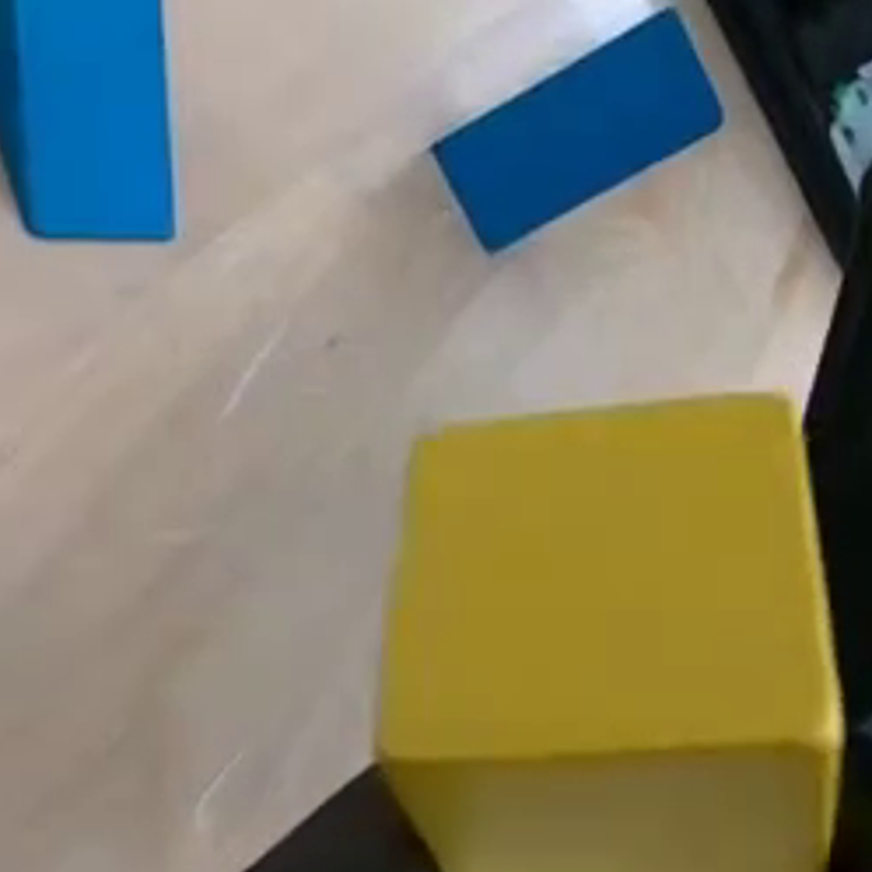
The actual length of the blue block @ x=621, y=110 is close to 6 centimetres.
Weighing the blue block @ x=621, y=110 against the yellow block @ x=607, y=719 for camera distance, the nearer is the yellow block.
The width across the blue block @ x=621, y=110 works out to 3 centimetres.
The 3D distance between the yellow block @ x=607, y=719 and the blue block @ x=621, y=110 comes to 23 centimetres.
